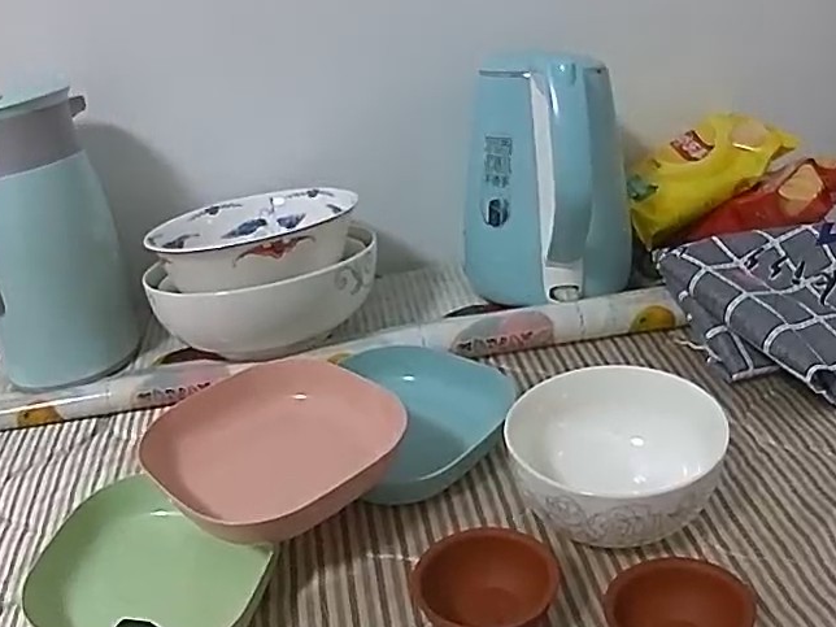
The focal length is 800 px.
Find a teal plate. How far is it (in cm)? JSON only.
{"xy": [456, 403], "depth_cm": 54.3}
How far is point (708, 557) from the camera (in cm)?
43.0
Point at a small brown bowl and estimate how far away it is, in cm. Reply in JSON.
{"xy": [486, 584], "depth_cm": 40.2}
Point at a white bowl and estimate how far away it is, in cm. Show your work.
Location: (615, 449)
Endpoints: (509, 456), (723, 456)
Size in the image = 723 - 509 = 214 px
Physical size ≈ 11.8 cm
Depth = focal length · physical size / size in the image = 800 · 11.8 / 214 = 44.1 cm
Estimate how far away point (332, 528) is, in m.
0.454
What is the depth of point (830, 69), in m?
0.785
